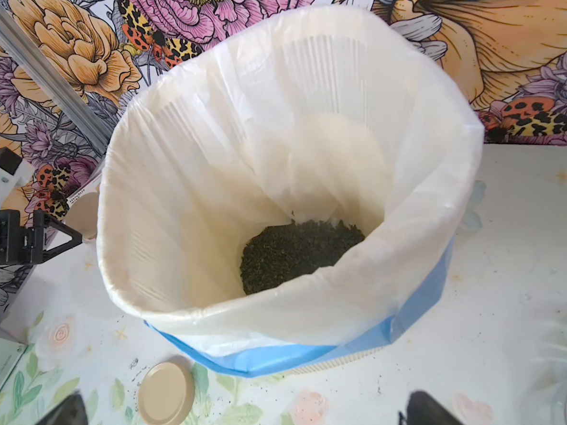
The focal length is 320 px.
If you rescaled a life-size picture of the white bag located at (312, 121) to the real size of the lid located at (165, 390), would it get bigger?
no
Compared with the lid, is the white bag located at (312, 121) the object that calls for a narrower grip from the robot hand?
no
